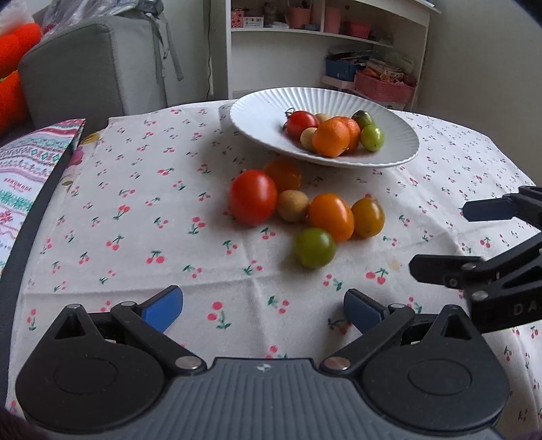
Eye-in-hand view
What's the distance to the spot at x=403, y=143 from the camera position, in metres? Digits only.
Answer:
0.231
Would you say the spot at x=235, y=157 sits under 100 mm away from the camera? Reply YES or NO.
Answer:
NO
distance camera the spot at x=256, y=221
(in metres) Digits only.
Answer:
0.185
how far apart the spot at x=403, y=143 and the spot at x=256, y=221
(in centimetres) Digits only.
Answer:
18.5
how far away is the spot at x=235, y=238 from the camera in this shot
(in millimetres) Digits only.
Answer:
187
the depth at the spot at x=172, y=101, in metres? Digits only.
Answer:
1.063
